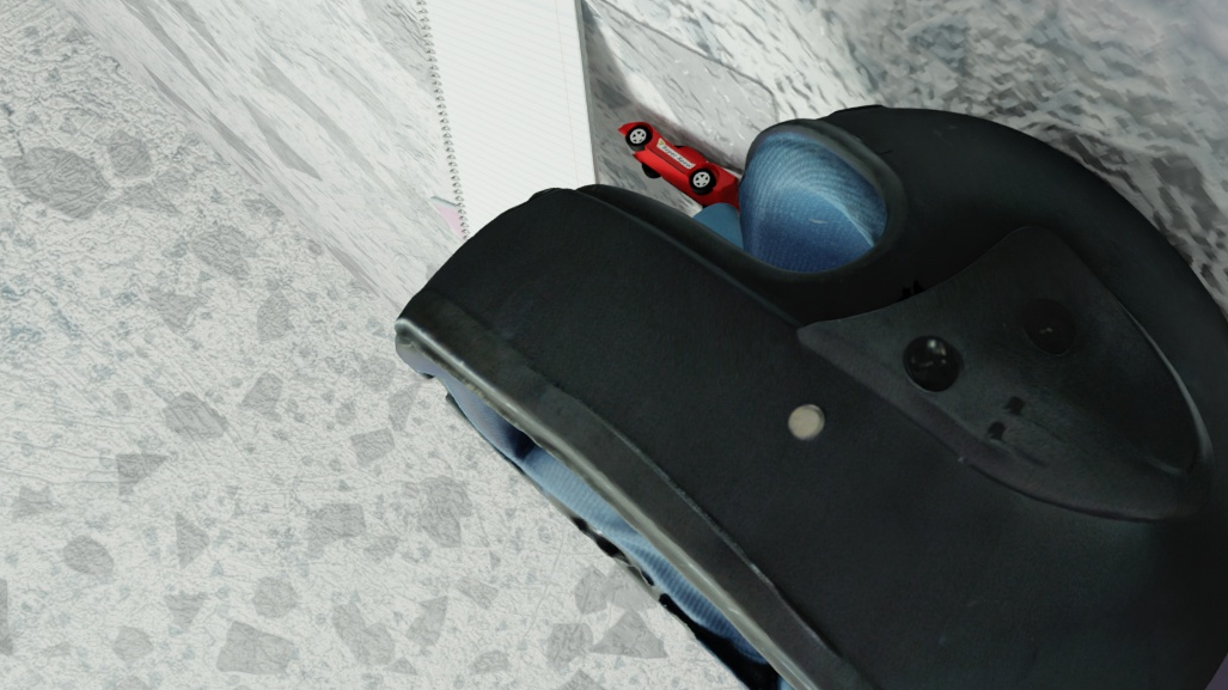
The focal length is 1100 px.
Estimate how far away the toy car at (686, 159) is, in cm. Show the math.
Endpoints: (619, 130), (737, 198)
True size: about 8.4 cm
Apparent size = sqrt((737 - 619)^2 + (198 - 130)^2) = 136 px
Distance = focal length * true size / apparent size = 1100 * 8.4 / 136 = 67.9 cm
